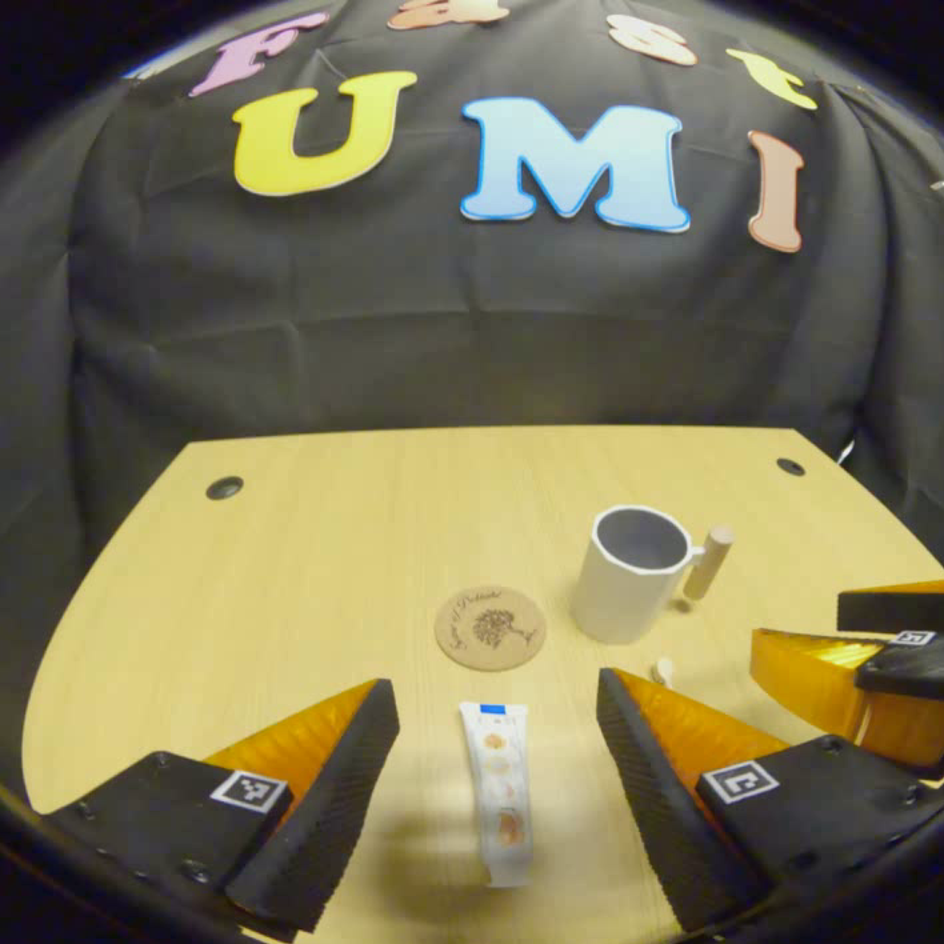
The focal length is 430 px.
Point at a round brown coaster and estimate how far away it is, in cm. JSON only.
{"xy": [487, 618], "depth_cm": 38.2}
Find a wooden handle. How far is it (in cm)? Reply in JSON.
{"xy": [719, 542], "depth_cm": 32.1}
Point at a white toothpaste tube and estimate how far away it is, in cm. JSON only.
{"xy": [494, 722], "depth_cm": 28.7}
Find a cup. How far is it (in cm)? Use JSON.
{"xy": [642, 551], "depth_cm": 35.1}
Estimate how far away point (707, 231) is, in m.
0.563
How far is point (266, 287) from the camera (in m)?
0.574
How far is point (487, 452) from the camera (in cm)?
64.2
